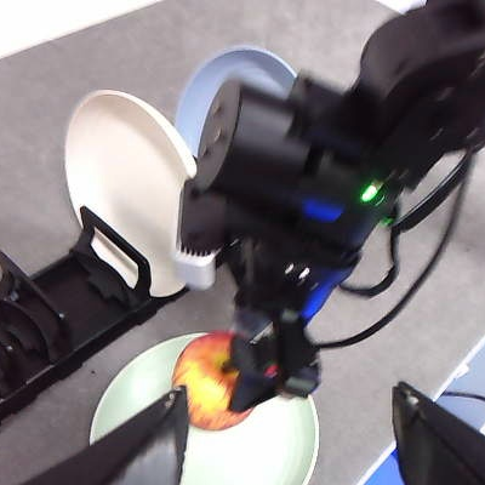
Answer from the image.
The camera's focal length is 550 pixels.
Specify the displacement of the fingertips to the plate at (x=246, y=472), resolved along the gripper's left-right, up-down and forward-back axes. Left 0.040 metres, down 0.253 metres, forward 0.292 metres
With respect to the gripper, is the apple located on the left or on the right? Left
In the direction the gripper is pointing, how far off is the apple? 0.309 metres
